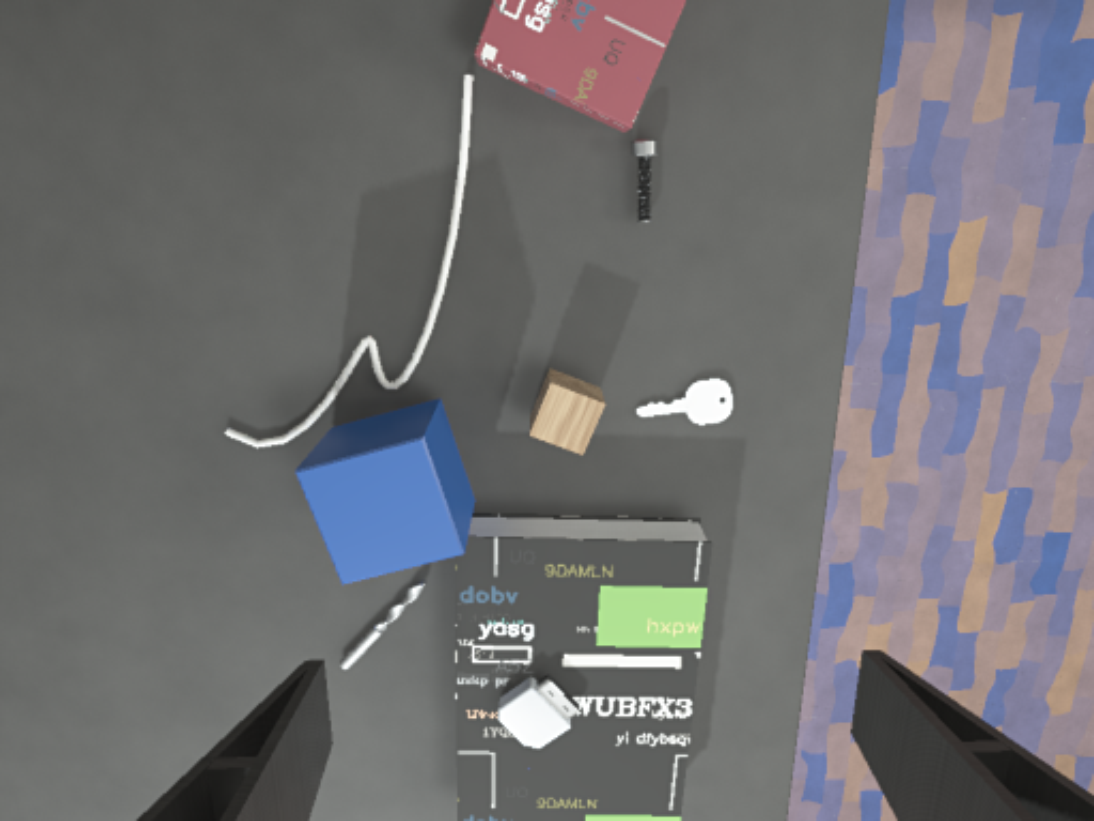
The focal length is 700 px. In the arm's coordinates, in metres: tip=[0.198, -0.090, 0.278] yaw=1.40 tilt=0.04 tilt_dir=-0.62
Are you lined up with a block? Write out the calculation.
Block: at (567, 411)
Going straight down, the gripper lands at: (554, 334)
Gap right in the image ~ 0.006 m
Gap up in the image ~ -0.034 m
Image right, in the arm's axes = (cos(yaw), sin(yaw)) = (cos(1.40), sin(1.40)) = (0.170, 0.985)
Image up, in the arm's axes = (-sin(yaw), cos(yaw)) = (-0.985, 0.170)
Move = gap right * image right + gap up * image up = 0.006 * (0.170, 0.985) + (-0.034) * (-0.985, 0.170) = (0.035, 0.000) m
Goal = tip + move = (0.198, -0.090) + (0.035, 0.000) = (0.233, -0.090) m
Distance to move = sqrt(0.035**2 + 0.000**2) = 0.035 m
Lined up (within 0.02 m)? 0.035 >= 0.02, so no
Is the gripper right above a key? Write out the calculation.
Key: at (697, 403)
Going straight down, the gripper lands at: (554, 334)
Gap right in the image ~ 0.077 m
Gap up in the image ~ -0.037 m
Image right, in the arm's axes = (cos(yaw), sin(yaw)) = (cos(1.40), sin(1.40)) = (0.170, 0.985)
Image up, in the arm's axes = (-sin(yaw), cos(yaw)) = (-0.985, 0.170)
Move = gap right * image right + gap up * image up = 0.077 * (0.170, 0.985) + (-0.037) * (-0.985, 0.170) = (0.050, 0.070) m
Goal = tip + move = (0.198, -0.090) + (0.050, 0.070) = (0.248, -0.020) m
Distance to move = sqrt(0.050**2 + 0.070**2) = 0.086 m
Lined up (within 0.02 m)? 0.086 >= 0.02, so no
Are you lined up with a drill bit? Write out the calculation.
Drill bit: at (381, 627)
Going straight down, the gripper lands at: (554, 334)
Gap right in the image ~ -0.104 m
Gap up in the image ~ -0.176 m
Image right, in the arm's axes = (cos(yaw), sin(yaw)) = (cos(1.40), sin(1.40)) = (0.170, 0.985)
Image up, in the arm's axes = (-sin(yaw), cos(yaw)) = (-0.985, 0.170)
Move = gap right * image right + gap up * image up = -0.104 * (0.170, 0.985) + (-0.176) * (-0.985, 0.170) = (0.156, -0.132) m
Goal = tip + move = (0.198, -0.090) + (0.156, -0.132) = (0.354, -0.222) m
Distance to move = sqrt(0.156**2 + (-0.132)**2) = 0.204 m
Lined up (within 0.02 m)? 0.204 >= 0.02, so no
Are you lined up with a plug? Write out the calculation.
Plug: at (537, 710)
Going straight down, the gripper lands at: (554, 334)
Gap right in the image ~ -0.011 m
Gap up in the image ~ -0.209 m
Image right, in the arm's axes = (cos(yaw), sin(yaw)) = (cos(1.40), sin(1.40)) = (0.170, 0.985)
Image up, in the arm's axes = (-sin(yaw), cos(yaw)) = (-0.985, 0.170)
Move = gap right * image right + gap up * image up = -0.011 * (0.170, 0.985) + (-0.209) * (-0.985, 0.170) = (0.204, -0.046) m
Goal = tip + move = (0.198, -0.090) + (0.204, -0.046) = (0.402, -0.136) m
Distance to move = sqrt(0.204**2 + (-0.046)**2) = 0.209 m
Lined up (within 0.02 m)? 0.209 >= 0.02, so no
